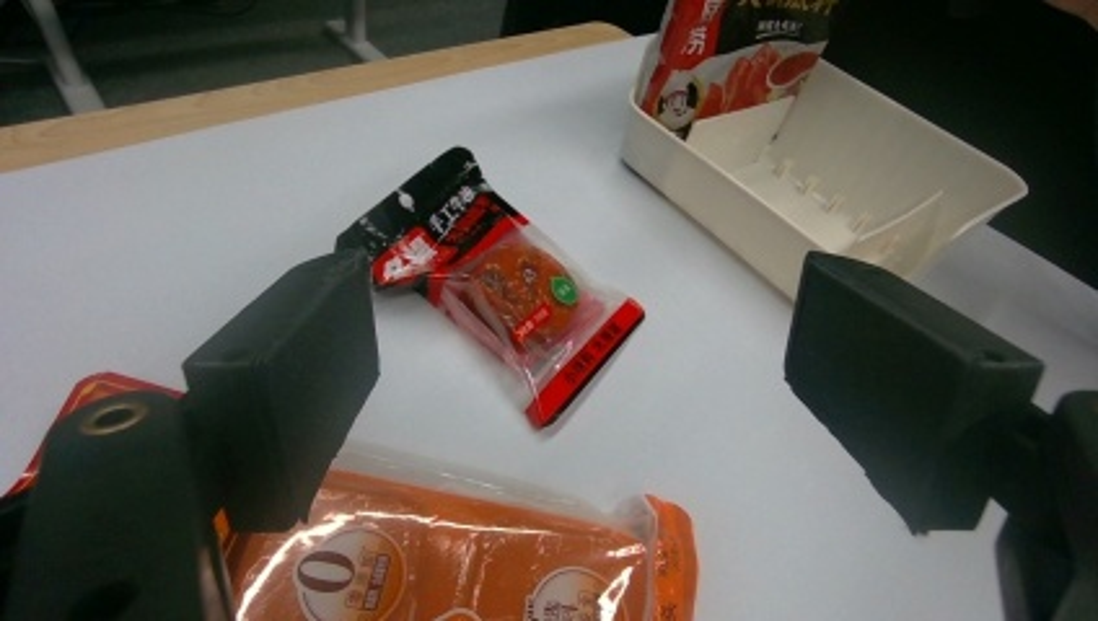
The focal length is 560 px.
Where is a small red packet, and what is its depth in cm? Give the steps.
Location: (454, 247)
Edge pixels: (394, 195), (595, 374)
Span in the image = √((595 − 394)² + (374 − 195)²) = 269 px
True span ≈ 14.5 cm
Distance from the camera = focal length × true span / span in the image = 560 × 14.5 / 269 = 30.2 cm
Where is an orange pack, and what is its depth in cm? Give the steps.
Location: (410, 549)
Edge pixels: (231, 545), (692, 545)
Span in the image = 692 − 231 = 461 px
True span ≈ 17.8 cm
Distance from the camera = focal length × true span / span in the image = 560 × 17.8 / 461 = 21.6 cm
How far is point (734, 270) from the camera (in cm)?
38.0
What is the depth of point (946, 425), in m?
0.071
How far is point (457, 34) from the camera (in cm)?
203.8
